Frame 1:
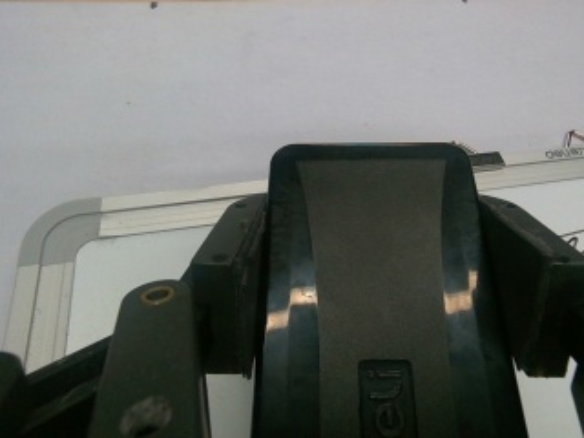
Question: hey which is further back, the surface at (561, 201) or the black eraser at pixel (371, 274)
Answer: the surface at (561, 201)

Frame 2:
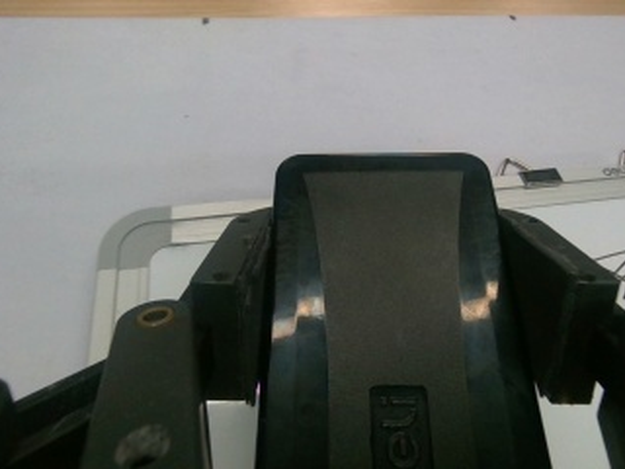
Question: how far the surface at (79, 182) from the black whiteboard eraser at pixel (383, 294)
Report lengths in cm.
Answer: 16.3 centimetres

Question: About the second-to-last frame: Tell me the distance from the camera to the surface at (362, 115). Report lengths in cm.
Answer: 20.0 centimetres

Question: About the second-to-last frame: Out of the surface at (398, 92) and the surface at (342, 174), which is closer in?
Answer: the surface at (342, 174)

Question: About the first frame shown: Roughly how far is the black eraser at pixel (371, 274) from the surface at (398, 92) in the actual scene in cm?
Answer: 16.2 centimetres

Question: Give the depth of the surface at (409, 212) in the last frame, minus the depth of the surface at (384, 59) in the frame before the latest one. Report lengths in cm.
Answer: -14.0 centimetres

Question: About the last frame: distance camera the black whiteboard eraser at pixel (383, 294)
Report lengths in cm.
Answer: 7.6 centimetres

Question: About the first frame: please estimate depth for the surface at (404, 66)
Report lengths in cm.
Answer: 22.1 centimetres

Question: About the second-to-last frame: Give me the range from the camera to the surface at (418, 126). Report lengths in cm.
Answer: 19.7 centimetres

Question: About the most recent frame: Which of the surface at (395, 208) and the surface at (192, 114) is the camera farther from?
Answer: the surface at (192, 114)

